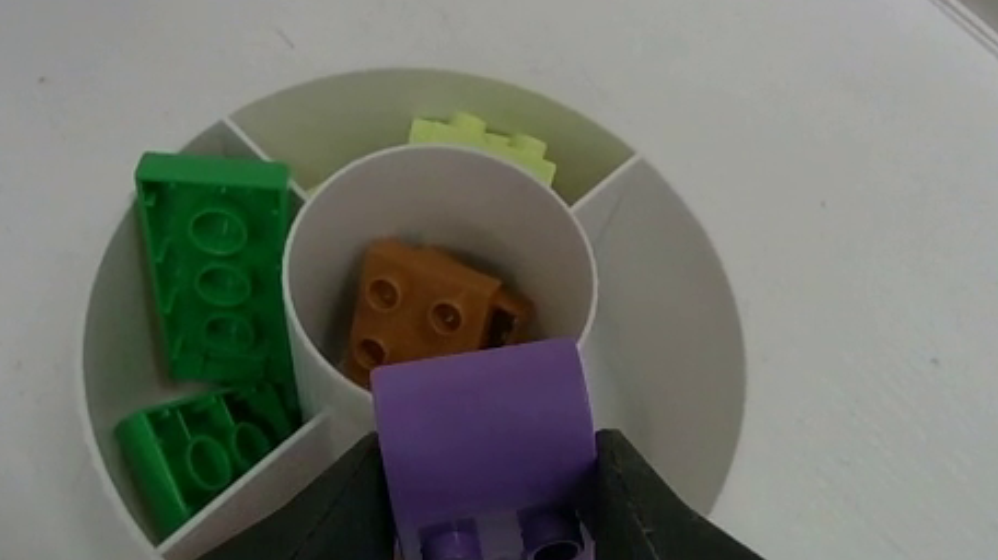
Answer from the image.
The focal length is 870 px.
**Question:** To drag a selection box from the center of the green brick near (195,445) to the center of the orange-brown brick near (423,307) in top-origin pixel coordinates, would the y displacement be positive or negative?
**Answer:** negative

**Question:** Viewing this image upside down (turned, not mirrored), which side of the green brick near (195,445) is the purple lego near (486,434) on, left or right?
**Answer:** left

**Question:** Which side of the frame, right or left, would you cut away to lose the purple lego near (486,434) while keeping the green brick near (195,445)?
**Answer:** right

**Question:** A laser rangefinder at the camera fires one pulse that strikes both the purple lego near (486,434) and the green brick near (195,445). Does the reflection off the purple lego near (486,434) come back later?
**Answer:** no

